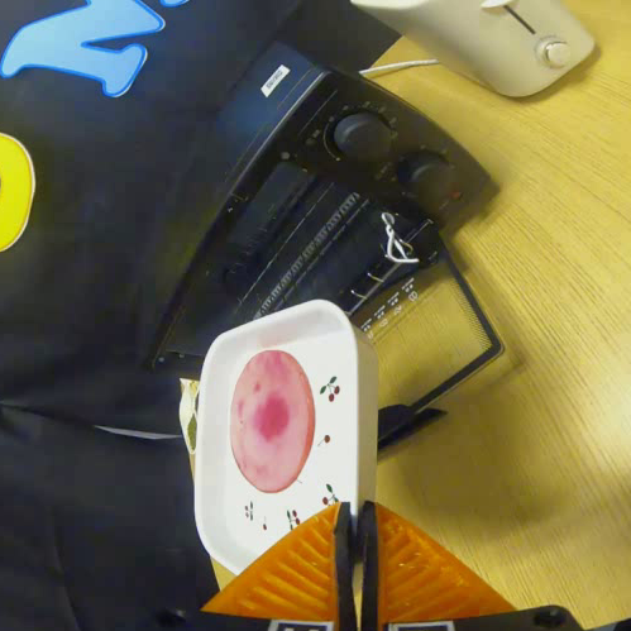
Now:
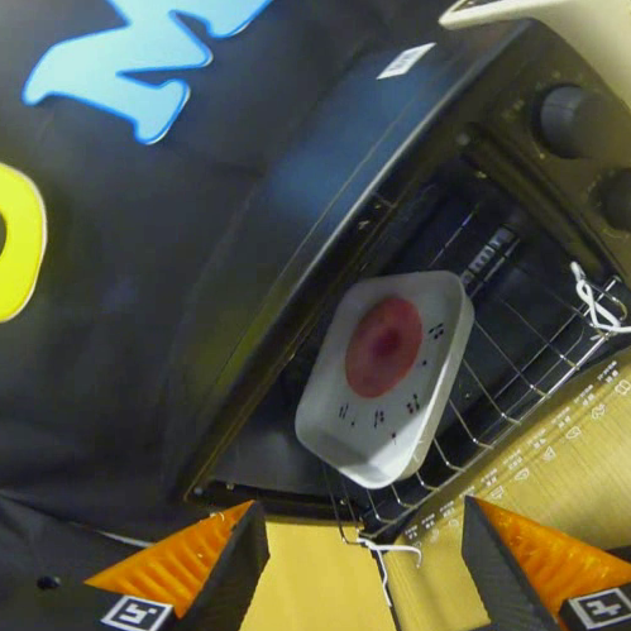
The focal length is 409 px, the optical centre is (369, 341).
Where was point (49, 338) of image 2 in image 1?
[42, 258]
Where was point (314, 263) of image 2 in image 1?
[208, 229]
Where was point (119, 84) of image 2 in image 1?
[85, 52]
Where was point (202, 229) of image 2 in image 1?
[164, 161]
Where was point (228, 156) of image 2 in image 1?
[182, 101]
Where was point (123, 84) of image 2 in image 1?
[88, 52]
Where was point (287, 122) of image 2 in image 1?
[232, 69]
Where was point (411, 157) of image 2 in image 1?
[251, 173]
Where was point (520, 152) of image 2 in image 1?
[319, 160]
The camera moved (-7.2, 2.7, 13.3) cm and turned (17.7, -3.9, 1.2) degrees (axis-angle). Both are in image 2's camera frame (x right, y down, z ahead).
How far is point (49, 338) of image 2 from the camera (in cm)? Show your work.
Match in image 1: (42, 258)
Lens distortion: too large to triangulate
Estimated depth ≈ 47.6 cm
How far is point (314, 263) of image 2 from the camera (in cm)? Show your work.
Match in image 1: (208, 229)
Lens distortion: too large to triangulate
Estimated depth ≈ 13.8 cm
